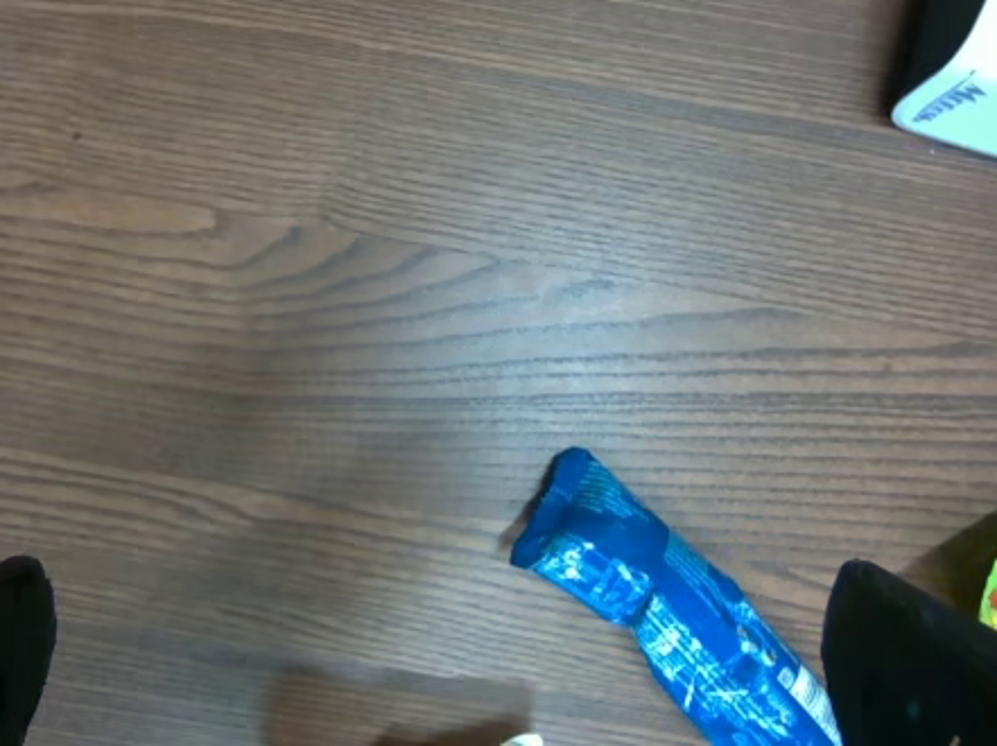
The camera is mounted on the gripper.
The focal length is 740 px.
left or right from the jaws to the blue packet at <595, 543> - Right.
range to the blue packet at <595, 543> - 12.1 inches.
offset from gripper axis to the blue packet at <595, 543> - 2.8 inches right; 5.5 inches down.
